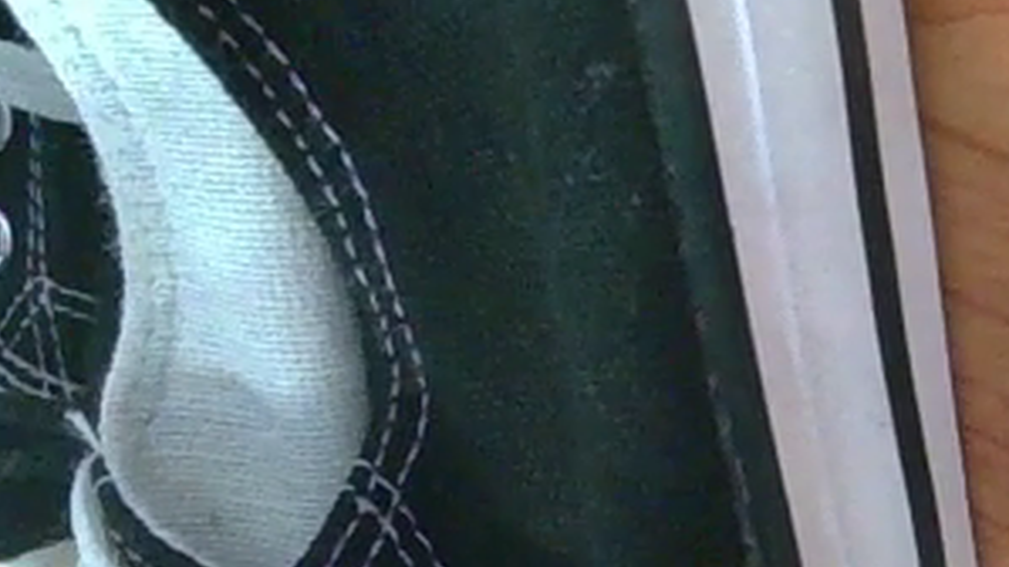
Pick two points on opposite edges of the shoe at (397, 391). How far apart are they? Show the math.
Physical span ~ 7.9 cm
Edge pixels: (89, 462), (934, 268)
Span in pixels = sqrt((934 - 89)**2 + (462 - 268)**2) = 867 px
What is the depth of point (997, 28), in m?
0.10
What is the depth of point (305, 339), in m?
0.12
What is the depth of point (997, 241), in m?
0.11
